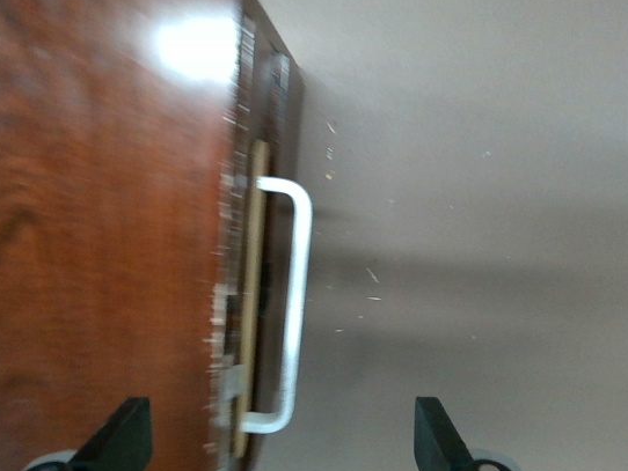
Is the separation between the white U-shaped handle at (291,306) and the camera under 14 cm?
no
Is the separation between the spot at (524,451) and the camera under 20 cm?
no
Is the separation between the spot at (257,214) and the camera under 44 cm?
yes
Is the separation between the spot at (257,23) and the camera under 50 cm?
yes
